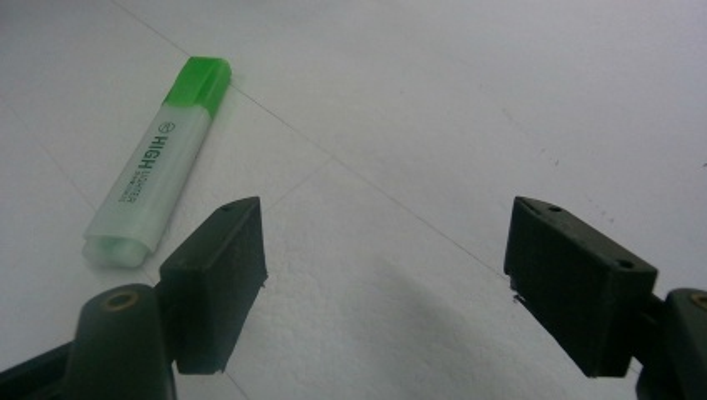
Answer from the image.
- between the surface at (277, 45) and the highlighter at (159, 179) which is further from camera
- the surface at (277, 45)
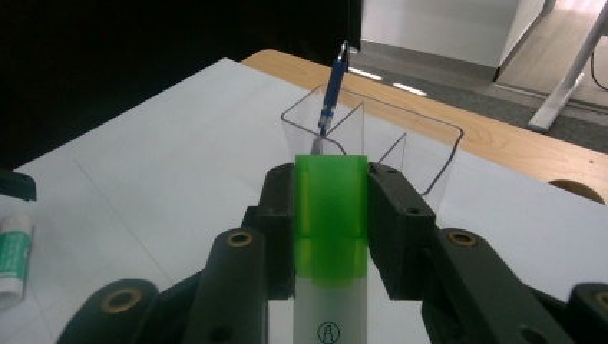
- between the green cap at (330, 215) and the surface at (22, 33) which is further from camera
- the surface at (22, 33)
